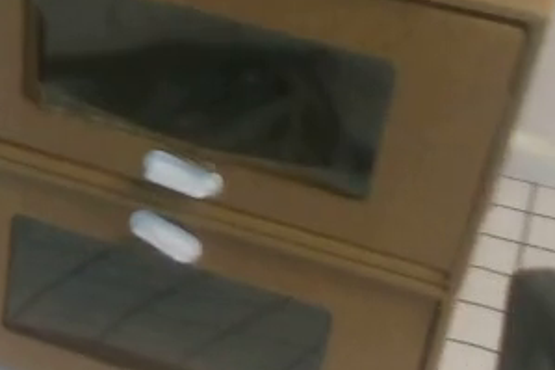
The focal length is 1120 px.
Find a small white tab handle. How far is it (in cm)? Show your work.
Position in the image: (153, 229)
Endpoints: (131, 216), (199, 257)
Apparent span = sqrt((199 - 131)^2 + (257 - 216)^2) = 79 px
True span ≈ 4.0 cm
Depth = focal length * true span / apparent span = 1120 * 4.0 / 79 = 56.7 cm
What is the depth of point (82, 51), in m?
0.531
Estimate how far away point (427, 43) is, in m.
0.456
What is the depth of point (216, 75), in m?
0.510
